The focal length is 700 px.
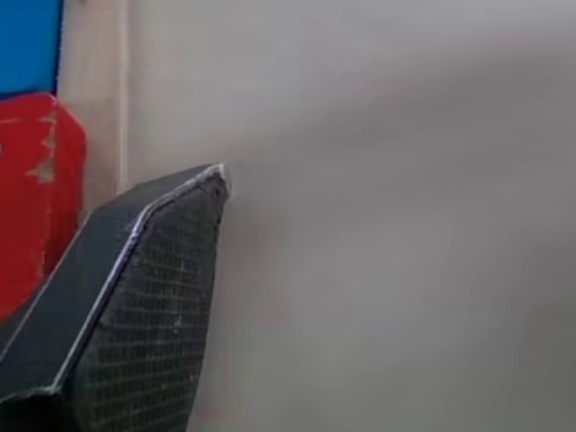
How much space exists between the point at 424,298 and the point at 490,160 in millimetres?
25

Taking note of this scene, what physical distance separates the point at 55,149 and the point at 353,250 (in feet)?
0.144

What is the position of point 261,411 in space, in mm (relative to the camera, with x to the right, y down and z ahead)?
(-3, 25, 95)

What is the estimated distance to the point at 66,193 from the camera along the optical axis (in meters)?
0.098

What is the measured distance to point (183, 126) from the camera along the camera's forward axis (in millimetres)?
113

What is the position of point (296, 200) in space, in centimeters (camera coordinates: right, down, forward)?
(0.2, -0.2, 10.7)

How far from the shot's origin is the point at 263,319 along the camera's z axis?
3.94 inches

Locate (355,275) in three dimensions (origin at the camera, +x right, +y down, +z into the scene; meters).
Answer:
(0.010, 0.009, 0.103)

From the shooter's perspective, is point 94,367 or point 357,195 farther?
point 357,195

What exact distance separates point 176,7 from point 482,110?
5.6 centimetres

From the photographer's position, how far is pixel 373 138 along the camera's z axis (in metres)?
0.110

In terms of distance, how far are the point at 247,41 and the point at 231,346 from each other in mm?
52

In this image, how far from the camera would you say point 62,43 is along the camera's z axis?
115 millimetres

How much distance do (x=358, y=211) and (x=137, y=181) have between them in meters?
0.034

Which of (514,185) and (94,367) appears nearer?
(94,367)

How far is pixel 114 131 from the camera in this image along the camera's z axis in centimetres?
11.0

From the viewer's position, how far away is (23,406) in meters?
0.060

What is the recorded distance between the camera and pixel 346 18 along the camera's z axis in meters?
0.120

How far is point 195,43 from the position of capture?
4.68 inches

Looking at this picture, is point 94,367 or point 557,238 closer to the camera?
point 94,367

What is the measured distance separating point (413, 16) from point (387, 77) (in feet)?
0.046
